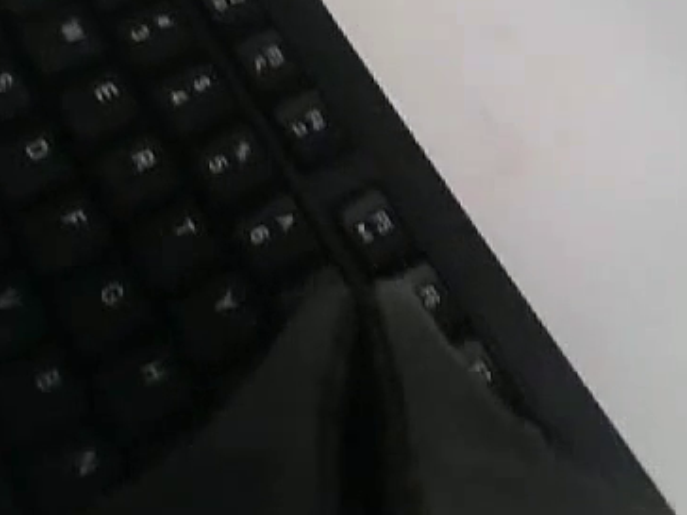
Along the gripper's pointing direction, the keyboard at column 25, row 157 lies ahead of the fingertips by 90 mm.
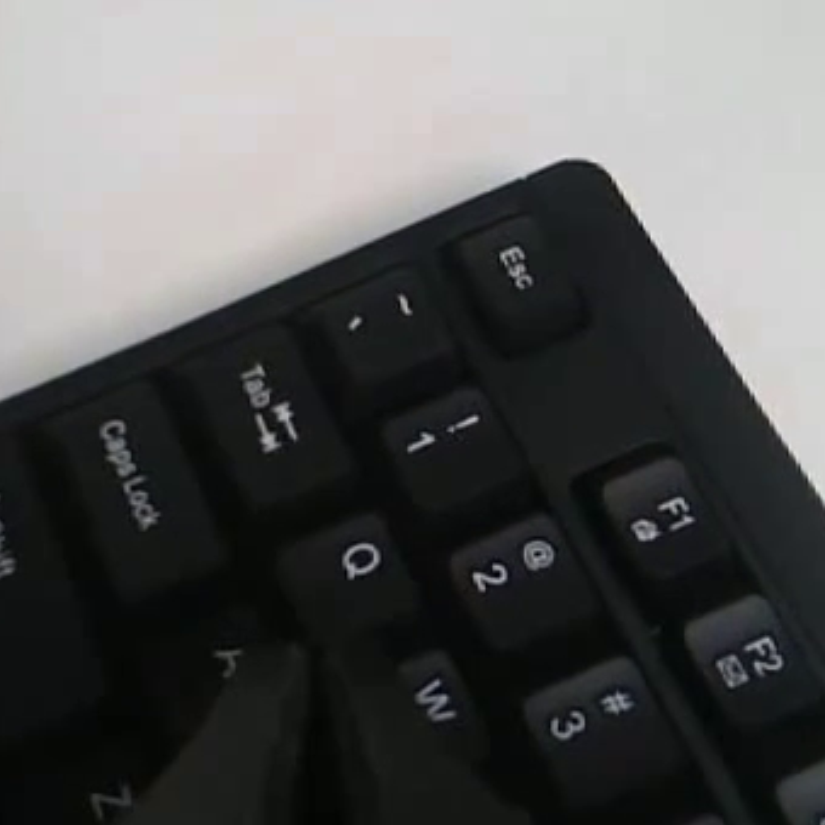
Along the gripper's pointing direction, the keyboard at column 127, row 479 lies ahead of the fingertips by 41 mm.
